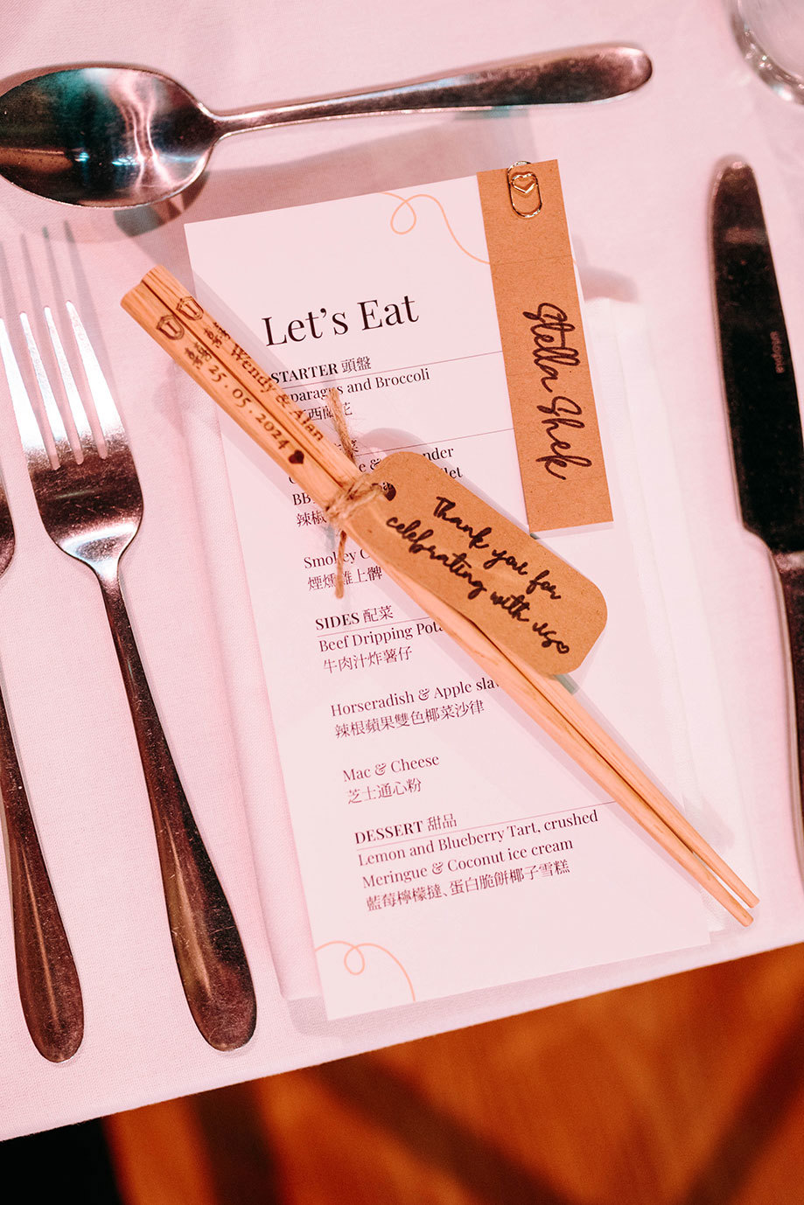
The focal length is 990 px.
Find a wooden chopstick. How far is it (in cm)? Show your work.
Location: (498, 663)
Edges: (141, 282), (749, 923)
Size in the image = √((749 − 141)² + (923 − 282)²) = 883 px
True size ≈ 21.5 cm
Distance = focal length × true size ÷ size in the image = 990 × 21.5 ÷ 883 = 24.1 cm
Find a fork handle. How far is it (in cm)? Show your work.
Location: (185, 866)
Edges: (105, 576), (235, 1046)
Size in the image = √((235 − 105)² + (1046 − 576)²) = 488 px
True size ≈ 12.9 cm
Distance = focal length × true size ÷ size in the image = 990 × 12.9 ÷ 488 = 26.2 cm
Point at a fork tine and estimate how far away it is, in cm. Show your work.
Location: (47, 394)
Edges: (22, 313), (66, 458)
Size in the image = √((66 − 22)² + (458 − 313)²) = 152 px
True size ≈ 4.1 cm
Distance = focal length × true size ÷ size in the image = 990 × 4.1 ÷ 152 = 26.7 cm
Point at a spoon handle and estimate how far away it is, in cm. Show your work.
Location: (471, 88)
Edges: (219, 121), (648, 66)
Size in the image = √((648 − 219)² + (121 − 66)²) = 433 px
True size ≈ 12.0 cm
Distance = focal length × true size ÷ size in the image = 990 × 12.0 ÷ 433 = 27.4 cm
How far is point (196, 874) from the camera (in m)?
0.263
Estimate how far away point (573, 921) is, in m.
0.248
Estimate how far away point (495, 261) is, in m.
0.254
